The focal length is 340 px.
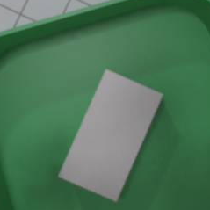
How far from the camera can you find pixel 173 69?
8.13 inches

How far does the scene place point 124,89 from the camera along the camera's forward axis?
18.3 cm

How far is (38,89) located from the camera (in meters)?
0.210

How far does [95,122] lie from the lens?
0.185 metres

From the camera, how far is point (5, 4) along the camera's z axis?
20.9cm

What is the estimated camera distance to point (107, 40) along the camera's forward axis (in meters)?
0.206

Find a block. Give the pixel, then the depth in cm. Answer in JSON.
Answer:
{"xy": [111, 135], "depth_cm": 18.5}

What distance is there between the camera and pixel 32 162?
0.704 ft

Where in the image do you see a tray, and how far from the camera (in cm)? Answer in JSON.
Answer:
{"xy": [175, 180], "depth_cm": 21.3}

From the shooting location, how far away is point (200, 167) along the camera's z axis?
0.695 ft
